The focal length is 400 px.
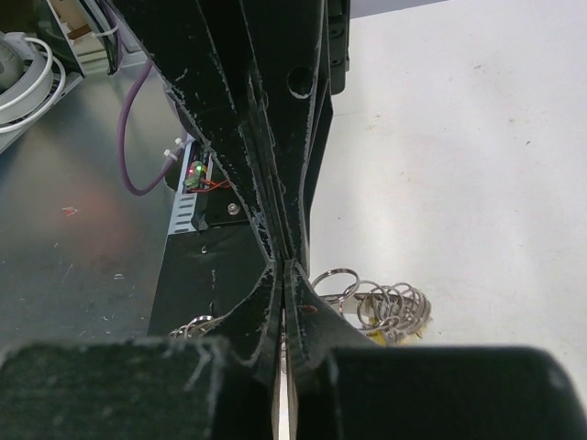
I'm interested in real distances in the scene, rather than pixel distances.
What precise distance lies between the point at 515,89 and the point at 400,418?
0.520 meters

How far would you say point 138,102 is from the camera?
0.601 metres

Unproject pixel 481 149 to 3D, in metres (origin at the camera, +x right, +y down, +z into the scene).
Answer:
(0.199, -0.074, 0.420)

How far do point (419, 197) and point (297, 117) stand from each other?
0.314 metres

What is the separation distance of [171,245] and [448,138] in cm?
32.9

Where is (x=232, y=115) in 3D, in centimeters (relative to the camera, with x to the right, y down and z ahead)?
(-1.8, -3.1, 11.7)

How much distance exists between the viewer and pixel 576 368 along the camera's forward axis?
0.295 meters

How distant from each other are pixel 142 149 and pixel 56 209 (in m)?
0.135

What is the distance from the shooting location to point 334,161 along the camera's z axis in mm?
454

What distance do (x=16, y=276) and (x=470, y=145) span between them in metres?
0.544

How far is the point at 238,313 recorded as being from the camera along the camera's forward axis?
9.4 centimetres

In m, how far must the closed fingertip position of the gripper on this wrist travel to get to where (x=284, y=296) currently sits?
0.042

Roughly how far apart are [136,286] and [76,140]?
295mm

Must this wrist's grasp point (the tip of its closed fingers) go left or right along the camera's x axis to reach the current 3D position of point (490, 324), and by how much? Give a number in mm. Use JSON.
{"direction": "right", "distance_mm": 164}

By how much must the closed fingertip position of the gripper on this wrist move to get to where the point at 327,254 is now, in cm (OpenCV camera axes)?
(3.7, 1.5, 24.2)

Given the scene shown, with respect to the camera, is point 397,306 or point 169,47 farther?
point 397,306

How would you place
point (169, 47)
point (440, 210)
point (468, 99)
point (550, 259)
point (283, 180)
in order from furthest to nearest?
point (468, 99) > point (440, 210) > point (550, 259) > point (283, 180) > point (169, 47)

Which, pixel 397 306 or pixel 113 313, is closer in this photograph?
pixel 397 306

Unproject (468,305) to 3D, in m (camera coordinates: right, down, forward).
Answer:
(0.148, 0.073, 0.336)

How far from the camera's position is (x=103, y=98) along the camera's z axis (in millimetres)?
629

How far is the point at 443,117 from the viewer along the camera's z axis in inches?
17.94

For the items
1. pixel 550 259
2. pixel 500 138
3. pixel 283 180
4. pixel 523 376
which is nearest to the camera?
pixel 523 376

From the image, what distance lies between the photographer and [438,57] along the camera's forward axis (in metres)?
0.514

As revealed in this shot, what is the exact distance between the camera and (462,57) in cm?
50.4

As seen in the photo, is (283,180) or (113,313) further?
(113,313)

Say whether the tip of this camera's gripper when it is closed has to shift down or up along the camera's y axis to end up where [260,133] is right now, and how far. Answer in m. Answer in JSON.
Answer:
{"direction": "up", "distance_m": 0.045}

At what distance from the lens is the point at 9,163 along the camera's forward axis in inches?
23.17
